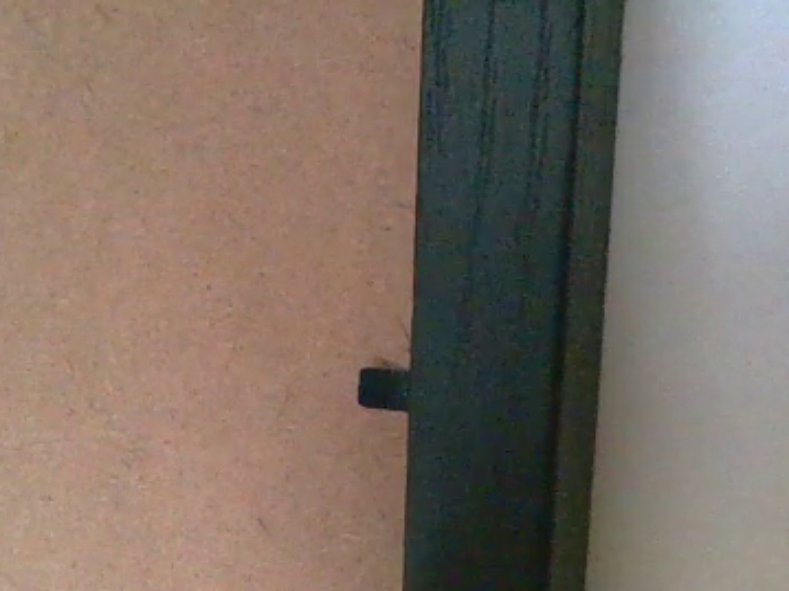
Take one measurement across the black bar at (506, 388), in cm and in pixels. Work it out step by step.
True size ≈ 1.8 cm
Edge pixels: (409, 384), (596, 393)
Apparent size = √((596 − 409)² + (393 − 384)²) = 187 px
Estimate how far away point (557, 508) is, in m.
0.077
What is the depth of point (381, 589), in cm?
10.2
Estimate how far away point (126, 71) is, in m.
0.108
